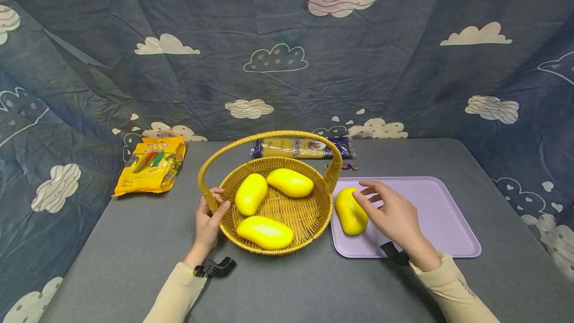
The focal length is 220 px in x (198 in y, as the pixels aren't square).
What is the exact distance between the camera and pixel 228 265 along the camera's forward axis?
42.4 cm

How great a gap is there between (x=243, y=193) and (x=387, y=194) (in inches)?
11.73

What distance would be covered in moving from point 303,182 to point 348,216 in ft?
0.417

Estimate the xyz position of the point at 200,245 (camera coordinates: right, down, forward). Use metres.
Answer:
(-0.152, 0.180, 0.416)

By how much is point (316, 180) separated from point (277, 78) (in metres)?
0.276

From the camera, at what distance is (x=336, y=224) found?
19.44 inches

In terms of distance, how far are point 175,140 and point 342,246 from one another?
0.551 meters

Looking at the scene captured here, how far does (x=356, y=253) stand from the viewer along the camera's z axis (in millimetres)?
453

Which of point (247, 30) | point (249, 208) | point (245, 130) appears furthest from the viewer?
point (245, 130)

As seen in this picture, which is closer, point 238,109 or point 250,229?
point 250,229

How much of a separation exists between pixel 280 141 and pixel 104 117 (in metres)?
0.469

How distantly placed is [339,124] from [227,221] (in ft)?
1.376

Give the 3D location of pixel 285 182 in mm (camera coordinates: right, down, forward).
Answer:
(14, 56, 517)

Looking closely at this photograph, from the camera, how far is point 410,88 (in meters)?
0.516

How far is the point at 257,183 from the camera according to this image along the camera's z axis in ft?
1.723

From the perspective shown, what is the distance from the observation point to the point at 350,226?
0.458 m

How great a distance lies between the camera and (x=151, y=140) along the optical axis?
0.642 m

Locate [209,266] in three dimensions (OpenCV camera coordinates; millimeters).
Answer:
(-134, 224, 414)

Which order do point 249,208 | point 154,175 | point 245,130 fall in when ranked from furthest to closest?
point 245,130 > point 154,175 > point 249,208

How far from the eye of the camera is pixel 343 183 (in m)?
0.569

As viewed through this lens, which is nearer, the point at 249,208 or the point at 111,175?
the point at 249,208

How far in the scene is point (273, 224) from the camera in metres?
0.444

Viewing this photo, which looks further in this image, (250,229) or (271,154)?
(271,154)
